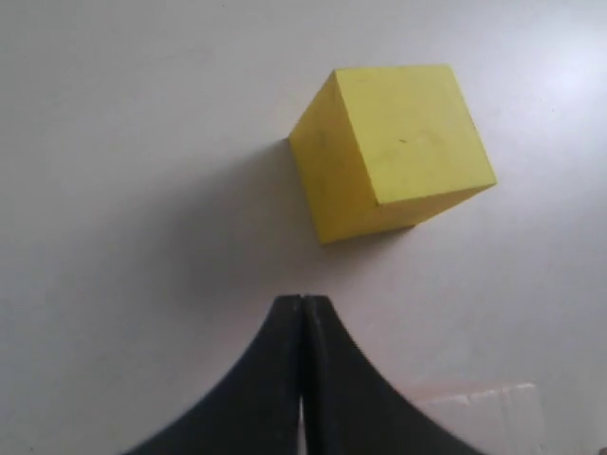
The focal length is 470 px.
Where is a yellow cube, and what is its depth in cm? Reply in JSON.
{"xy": [389, 151], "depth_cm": 17.9}
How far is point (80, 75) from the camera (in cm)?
21.0
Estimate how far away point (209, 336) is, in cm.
19.0
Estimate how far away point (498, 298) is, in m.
0.246
